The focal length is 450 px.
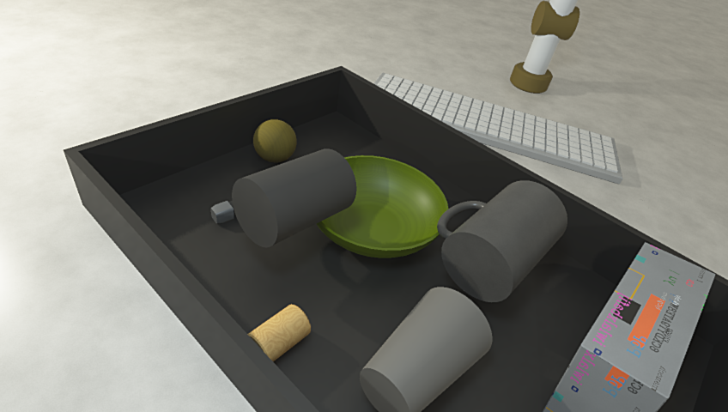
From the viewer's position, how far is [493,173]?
0.58 meters

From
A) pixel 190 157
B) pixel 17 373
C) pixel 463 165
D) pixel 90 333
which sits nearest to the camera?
pixel 17 373

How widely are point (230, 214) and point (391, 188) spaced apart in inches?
7.98

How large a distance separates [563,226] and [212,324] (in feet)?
1.14

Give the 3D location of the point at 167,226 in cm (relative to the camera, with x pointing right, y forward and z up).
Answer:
(-21.6, 49.1, -2.2)

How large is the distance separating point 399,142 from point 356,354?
0.35m

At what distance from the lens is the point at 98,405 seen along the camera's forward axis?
34.6 centimetres

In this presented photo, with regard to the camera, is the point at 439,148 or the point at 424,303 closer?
the point at 424,303

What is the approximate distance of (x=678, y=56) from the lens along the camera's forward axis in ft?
4.07

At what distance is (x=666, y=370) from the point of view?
0.32 meters

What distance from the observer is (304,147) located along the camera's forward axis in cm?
64.2

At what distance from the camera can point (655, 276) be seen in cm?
39.7

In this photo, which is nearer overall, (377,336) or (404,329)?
(404,329)

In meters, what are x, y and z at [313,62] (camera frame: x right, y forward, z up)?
(-0.098, 0.868, 0.281)

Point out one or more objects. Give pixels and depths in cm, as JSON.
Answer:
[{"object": "cup", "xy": [427, 352], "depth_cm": 34.5}, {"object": "keyboard", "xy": [513, 129], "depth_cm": 74.6}, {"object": "box", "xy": [636, 338], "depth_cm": 34.0}, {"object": "ball", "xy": [275, 141], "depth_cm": 56.6}]

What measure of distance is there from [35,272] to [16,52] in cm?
50.7

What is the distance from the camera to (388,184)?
0.58 m

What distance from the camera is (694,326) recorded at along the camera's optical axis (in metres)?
0.35
